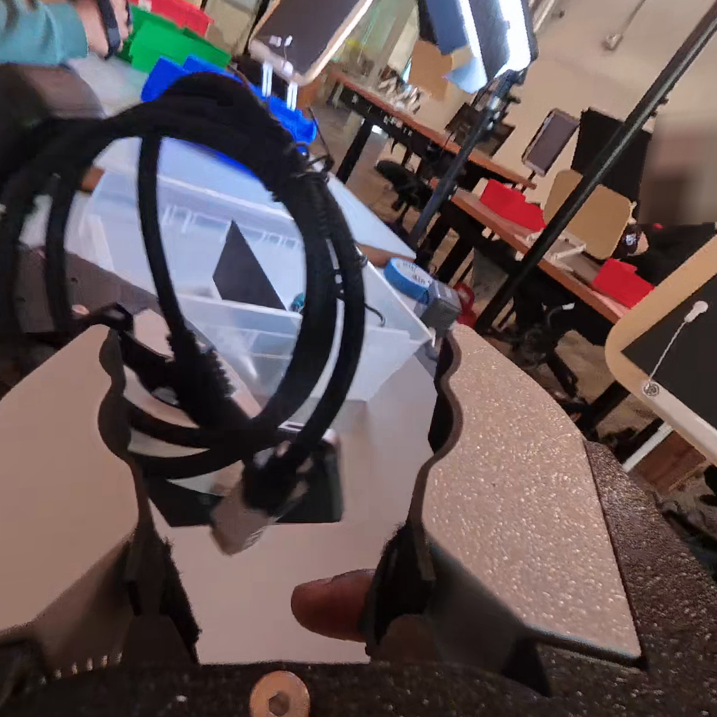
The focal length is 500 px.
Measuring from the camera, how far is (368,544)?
0.391m

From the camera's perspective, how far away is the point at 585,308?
1914 mm

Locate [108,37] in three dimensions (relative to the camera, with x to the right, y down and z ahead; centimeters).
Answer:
(-36.7, -46.6, 68.6)

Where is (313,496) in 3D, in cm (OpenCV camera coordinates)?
(-2.0, 5.5, 20.1)

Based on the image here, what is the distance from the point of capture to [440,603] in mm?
73

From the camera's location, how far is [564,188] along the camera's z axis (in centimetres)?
205.6

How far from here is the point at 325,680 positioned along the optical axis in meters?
0.052

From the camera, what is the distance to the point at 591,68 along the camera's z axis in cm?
518.1

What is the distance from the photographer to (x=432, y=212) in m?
1.082

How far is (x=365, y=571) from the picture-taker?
0.149 meters

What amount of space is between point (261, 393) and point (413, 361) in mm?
290

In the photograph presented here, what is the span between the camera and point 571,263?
214.3 cm

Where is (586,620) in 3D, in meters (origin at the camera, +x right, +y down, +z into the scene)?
(0.027, 0.032, 0.067)
